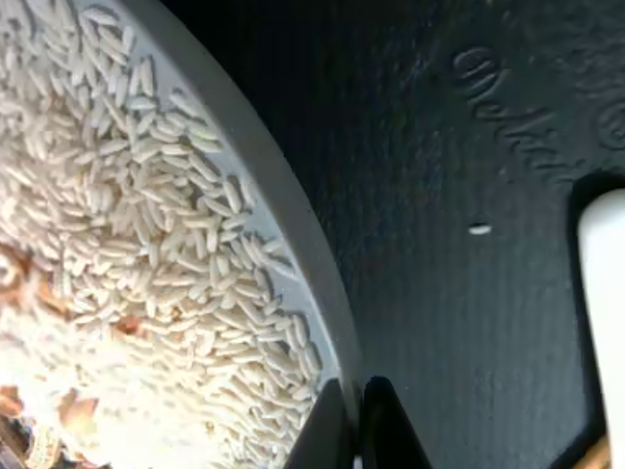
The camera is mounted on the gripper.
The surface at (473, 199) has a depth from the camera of 0.15 metres.
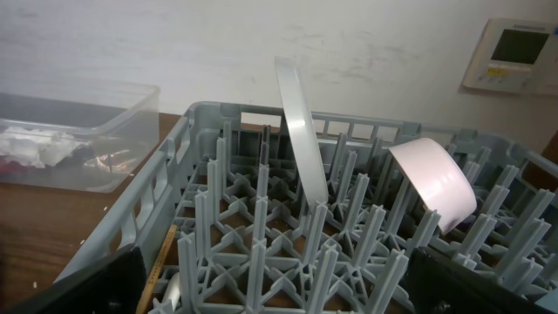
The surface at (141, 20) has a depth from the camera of 0.56 metres.
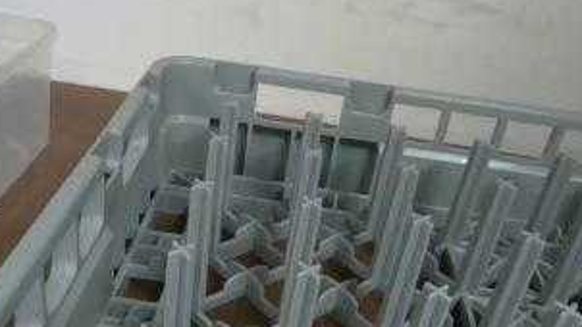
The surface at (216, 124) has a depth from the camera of 0.43 metres.
